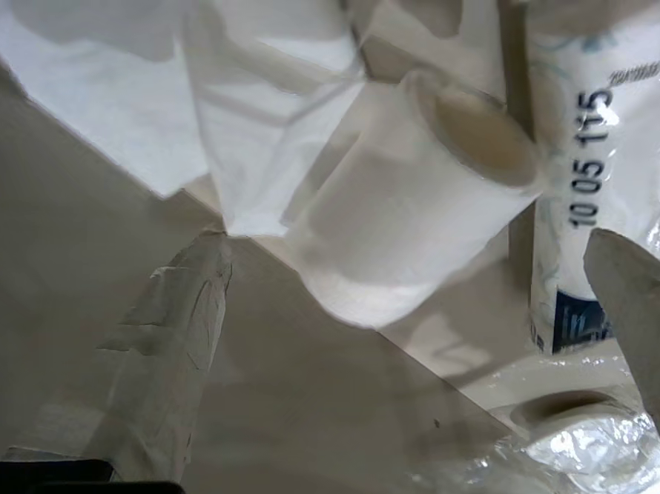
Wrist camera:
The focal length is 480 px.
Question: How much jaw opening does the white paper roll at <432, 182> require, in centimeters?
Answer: I'd put it at 6.5cm.

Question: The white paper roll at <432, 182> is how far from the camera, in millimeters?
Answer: The white paper roll at <432, 182> sits about 162mm away.

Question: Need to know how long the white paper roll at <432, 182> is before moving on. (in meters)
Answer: 0.109m, roughly.

